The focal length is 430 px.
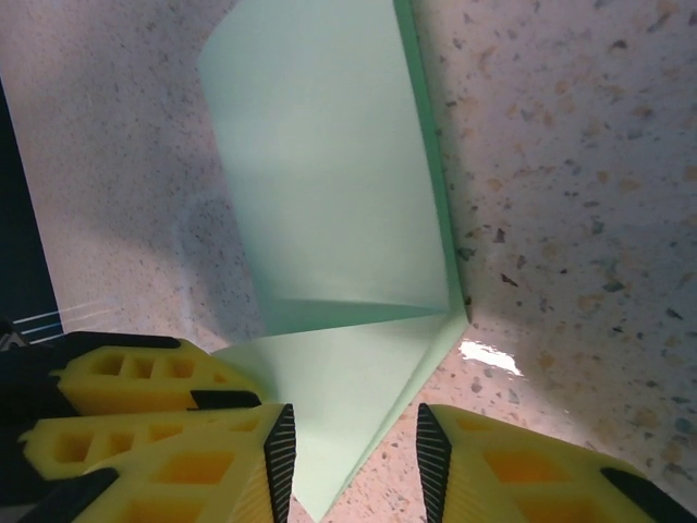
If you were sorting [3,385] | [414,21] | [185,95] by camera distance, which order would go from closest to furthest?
[414,21] → [3,385] → [185,95]

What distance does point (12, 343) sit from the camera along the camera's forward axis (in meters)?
0.160

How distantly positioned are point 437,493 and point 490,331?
0.130 ft

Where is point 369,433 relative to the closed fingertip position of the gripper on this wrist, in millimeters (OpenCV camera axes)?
(5, 21, 48)

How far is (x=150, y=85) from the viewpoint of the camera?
208 mm

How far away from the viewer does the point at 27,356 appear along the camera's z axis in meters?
0.137

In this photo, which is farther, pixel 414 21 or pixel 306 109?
pixel 306 109

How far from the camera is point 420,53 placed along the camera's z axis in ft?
0.325

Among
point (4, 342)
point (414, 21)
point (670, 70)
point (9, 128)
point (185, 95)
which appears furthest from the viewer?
point (9, 128)

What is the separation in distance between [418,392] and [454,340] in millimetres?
23

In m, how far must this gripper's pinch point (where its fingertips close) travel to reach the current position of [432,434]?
0.019

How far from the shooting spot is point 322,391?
0.150 meters

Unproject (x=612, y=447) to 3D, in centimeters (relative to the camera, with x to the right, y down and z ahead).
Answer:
(5.4, 3.7, 8.7)

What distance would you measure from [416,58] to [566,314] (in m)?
0.067

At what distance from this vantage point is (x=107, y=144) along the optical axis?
0.276 metres

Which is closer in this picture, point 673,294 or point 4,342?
point 673,294

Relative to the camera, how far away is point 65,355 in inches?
5.52

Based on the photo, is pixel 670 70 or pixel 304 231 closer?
pixel 670 70

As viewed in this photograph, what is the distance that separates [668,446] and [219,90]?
0.172 meters

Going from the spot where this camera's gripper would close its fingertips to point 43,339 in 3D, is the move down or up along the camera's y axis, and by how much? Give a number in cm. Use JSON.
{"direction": "down", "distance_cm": 7.4}

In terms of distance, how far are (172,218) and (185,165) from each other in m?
0.038

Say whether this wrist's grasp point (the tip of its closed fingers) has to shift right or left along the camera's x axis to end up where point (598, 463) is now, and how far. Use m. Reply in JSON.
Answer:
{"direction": "right", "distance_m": 0.036}

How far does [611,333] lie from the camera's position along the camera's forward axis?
8.3cm

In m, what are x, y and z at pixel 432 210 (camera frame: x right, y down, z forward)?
(0.020, -0.013, 0.104)

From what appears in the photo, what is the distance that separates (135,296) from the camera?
303 mm

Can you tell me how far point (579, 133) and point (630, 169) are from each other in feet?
0.036

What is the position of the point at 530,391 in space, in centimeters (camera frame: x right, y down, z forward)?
(4.2, 2.9, 9.8)
